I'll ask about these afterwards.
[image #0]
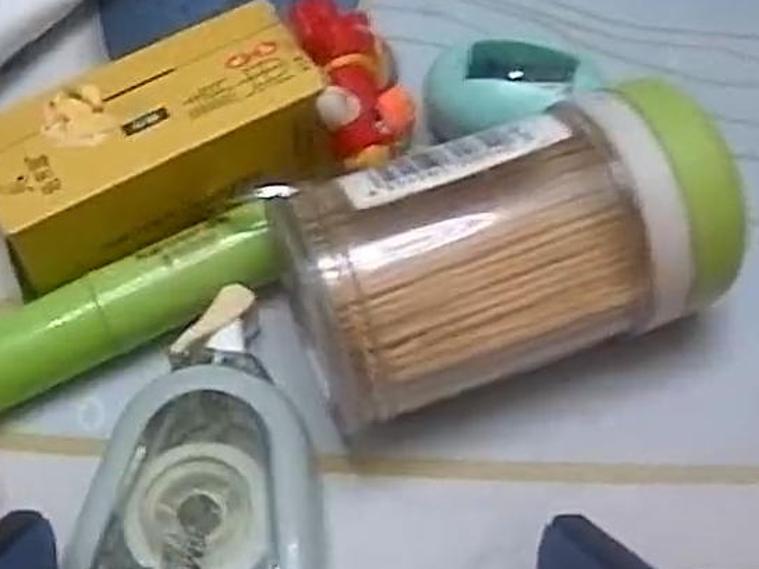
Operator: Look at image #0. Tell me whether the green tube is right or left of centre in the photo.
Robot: left
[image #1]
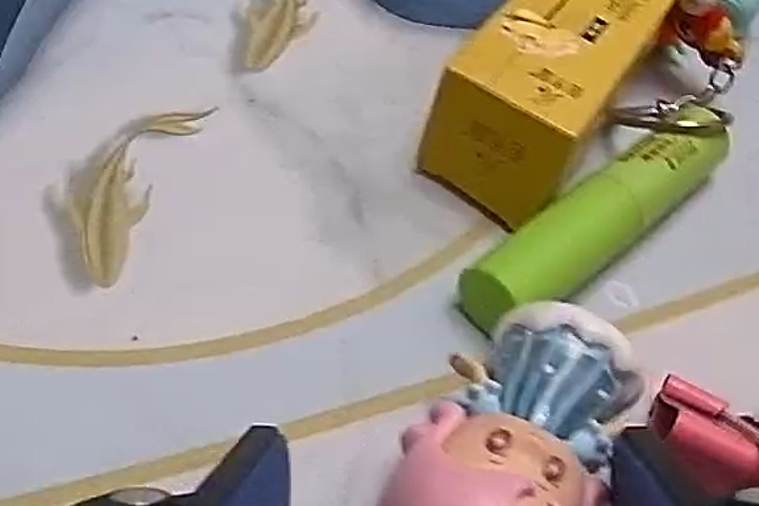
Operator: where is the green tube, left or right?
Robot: right
